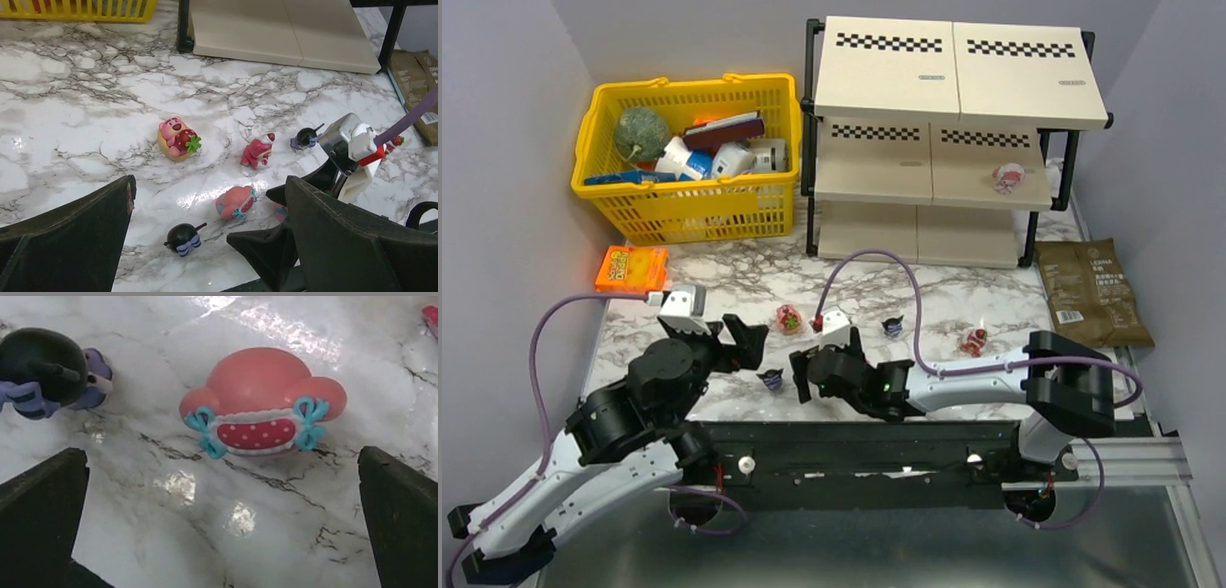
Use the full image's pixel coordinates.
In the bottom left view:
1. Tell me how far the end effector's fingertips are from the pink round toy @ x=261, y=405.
The fingertips are 2.2 centimeters from the pink round toy @ x=261, y=405.
